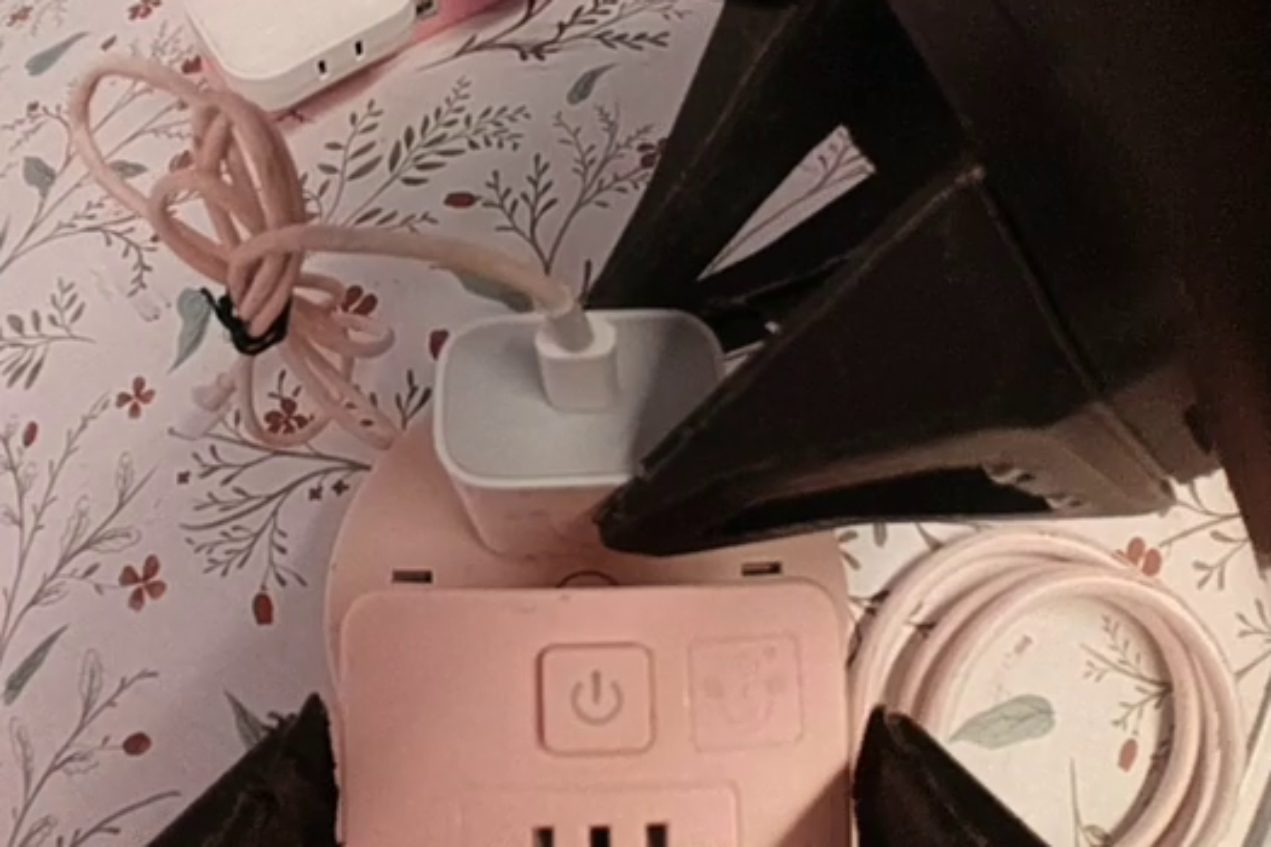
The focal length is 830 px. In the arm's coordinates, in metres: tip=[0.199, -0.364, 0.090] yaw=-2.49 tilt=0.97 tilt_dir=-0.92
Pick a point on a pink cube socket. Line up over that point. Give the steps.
Pink cube socket: pixel (594, 744)
Spot straight below the gripper: (596, 760)
Offset right in the picture ≈ 0.000 m
Offset up in the picture ≈ 0.001 m
Picture right, in the arm's axes = (cos(yaw), sin(yaw)) = (cos(-2.49), sin(-2.49)) = (-0.795, -0.606)
Picture up, in the arm's axes = (-sin(yaw), cos(yaw)) = (0.606, -0.795)
Move = offset right × picture right + offset up × picture up = 0.000 × (-0.795, -0.606) + 0.001 × (0.606, -0.795) = (0.001, -0.001) m
Goal = tip + move = (0.199, -0.364) + (0.001, -0.001) = (0.200, -0.365) m
Length of the move = √(0.001² + (-0.001)²) = 0.001 m
Lined up already (within 0.02 m)? 0.001 < 0.02, so yes
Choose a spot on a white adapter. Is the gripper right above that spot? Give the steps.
White adapter: pixel (303, 3)
Spot straight below the gripper: (596, 760)
Offset right in the picture ≈ -0.086 m
Offset up in the picture ≈ 0.197 m
Picture right, in the arm's axes = (cos(yaw), sin(yaw)) = (cos(-2.49), sin(-2.49)) = (-0.795, -0.606)
Picture up, in the arm's axes = (-sin(yaw), cos(yaw)) = (0.606, -0.795)
Move = offset right × picture right + offset up × picture up = -0.086 × (-0.795, -0.606) + 0.197 × (0.606, -0.795) = (0.188, -0.104) m
Goal = tip + move = (0.199, -0.364) + (0.188, -0.104) = (0.387, -0.468) m
Length of the move = √(0.188² + (-0.104)²) = 0.215 m
Lined up (within 0.02 m)? 0.215 ≥ 0.02, so no
